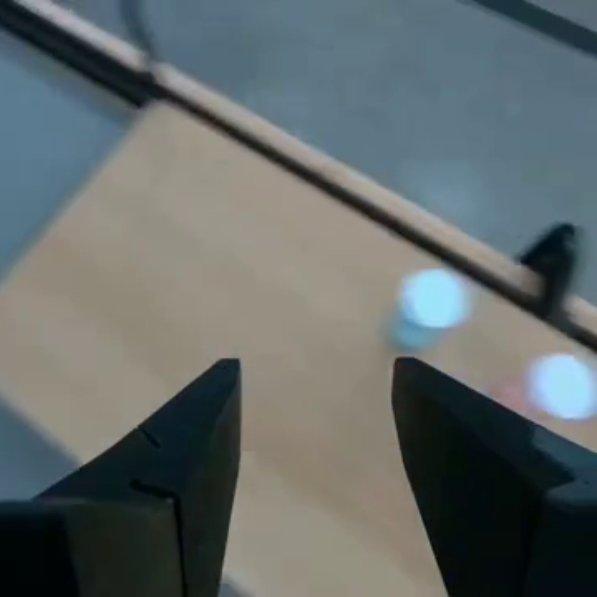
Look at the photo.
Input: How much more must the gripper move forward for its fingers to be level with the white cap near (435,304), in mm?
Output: Approx. 115mm.
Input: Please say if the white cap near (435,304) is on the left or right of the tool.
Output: Right, that's it.
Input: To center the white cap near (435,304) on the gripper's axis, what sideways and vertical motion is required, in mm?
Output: Move 55mm right and 28mm down.
